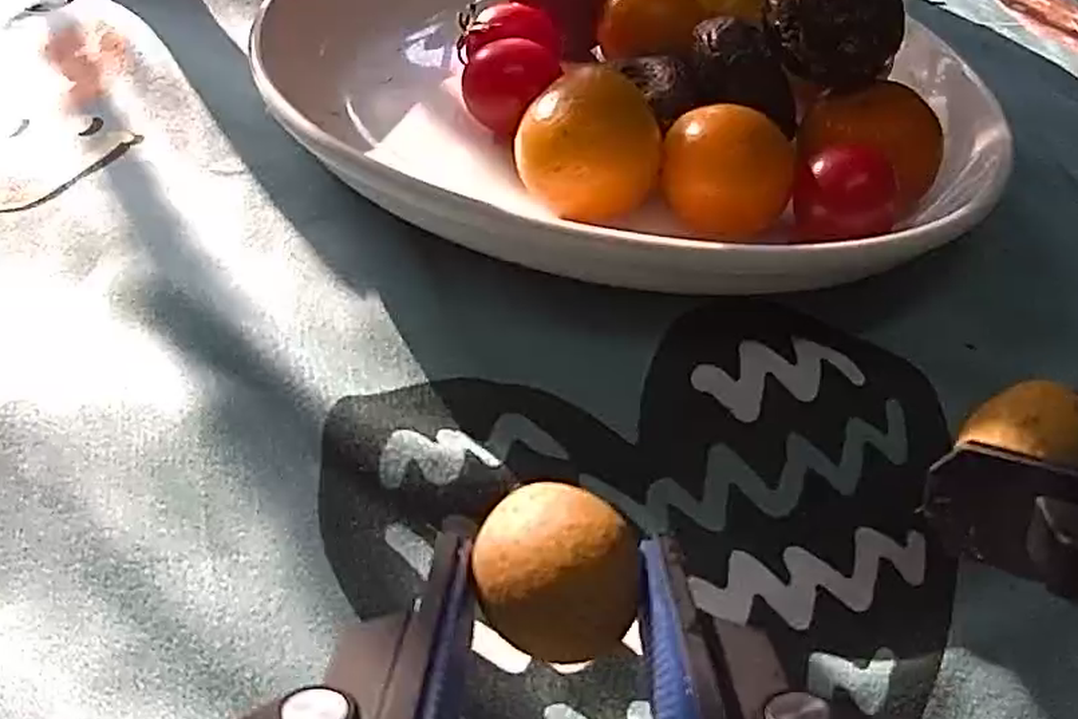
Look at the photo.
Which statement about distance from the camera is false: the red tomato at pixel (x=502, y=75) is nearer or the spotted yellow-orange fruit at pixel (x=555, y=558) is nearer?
the red tomato is nearer
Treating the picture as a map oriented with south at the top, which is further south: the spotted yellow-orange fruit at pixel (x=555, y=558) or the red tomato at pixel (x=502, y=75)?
the red tomato
